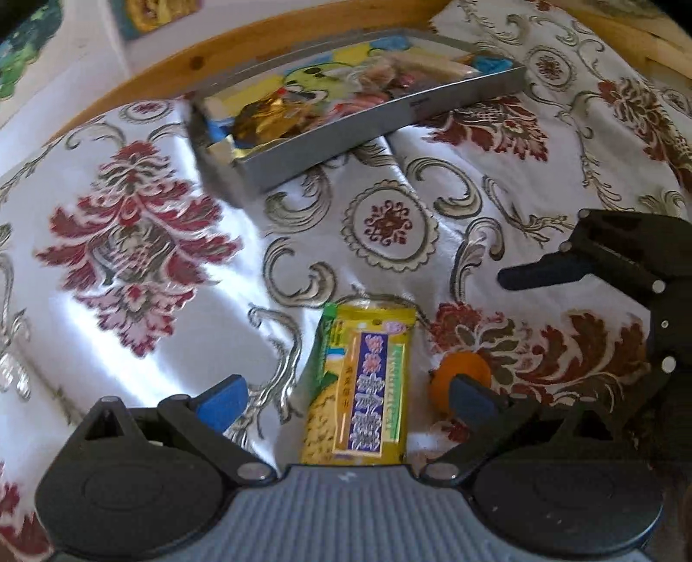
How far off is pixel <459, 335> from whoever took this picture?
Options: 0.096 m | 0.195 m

0.195 m

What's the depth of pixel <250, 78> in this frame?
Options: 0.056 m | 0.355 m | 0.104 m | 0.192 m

0.355 m

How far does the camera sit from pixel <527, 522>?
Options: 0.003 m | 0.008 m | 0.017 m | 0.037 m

0.037 m

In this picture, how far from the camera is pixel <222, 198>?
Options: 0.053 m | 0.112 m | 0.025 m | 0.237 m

0.237 m

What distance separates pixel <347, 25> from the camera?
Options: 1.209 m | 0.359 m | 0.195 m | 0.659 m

0.359 m

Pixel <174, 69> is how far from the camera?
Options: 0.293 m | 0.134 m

0.293 m

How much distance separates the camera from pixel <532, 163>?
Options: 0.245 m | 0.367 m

0.245 m

